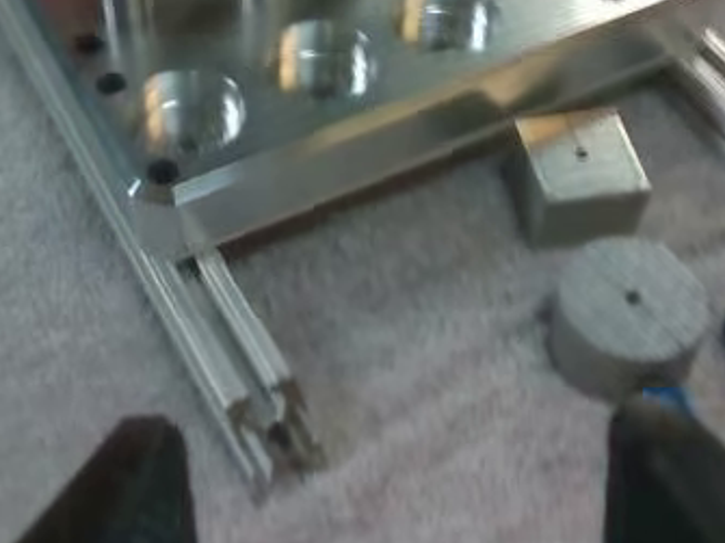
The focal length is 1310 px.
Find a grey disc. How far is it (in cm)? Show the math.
Location: (628, 312)
Endpoints: (594, 397), (660, 242)
Apparent size = sqrt((660 - 594)^2 + (397 - 242)^2) = 168 px
Physical size: about 5.7 cm
Depth = focal length * physical size / apparent size = 1310 * 5.7 / 168 = 44.4 cm
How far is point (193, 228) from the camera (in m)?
0.440
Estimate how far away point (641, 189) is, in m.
0.465
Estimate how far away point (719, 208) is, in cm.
49.6
